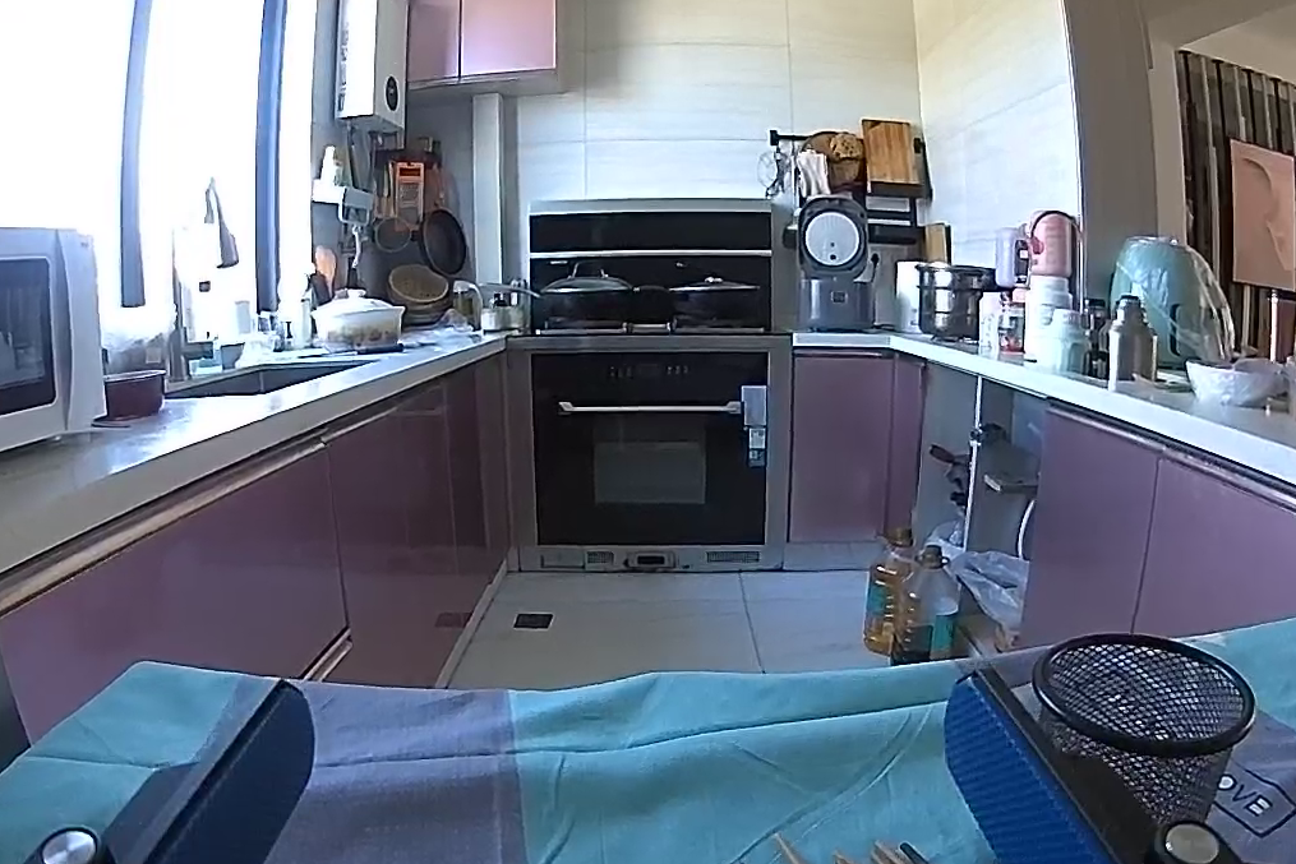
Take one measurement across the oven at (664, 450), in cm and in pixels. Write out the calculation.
Actual size ≈ 87.4 cm
Endpoints: (520, 453), (786, 449)
Size in pixels = √((786 − 520)² + (453 − 449)²) = 266 px
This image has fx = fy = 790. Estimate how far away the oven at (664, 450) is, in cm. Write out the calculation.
Distance from the camera = focal length × actual size / size in pixels = 790 × 87.4 / 266 = 259.6 cm
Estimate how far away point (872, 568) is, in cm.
199.6
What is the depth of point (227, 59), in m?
1.92
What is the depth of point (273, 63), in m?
2.13
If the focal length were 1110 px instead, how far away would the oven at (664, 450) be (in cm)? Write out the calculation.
Distance from the camera = focal length × actual size / size in pixels = 1110 × 87.4 / 266 = 364.7 cm
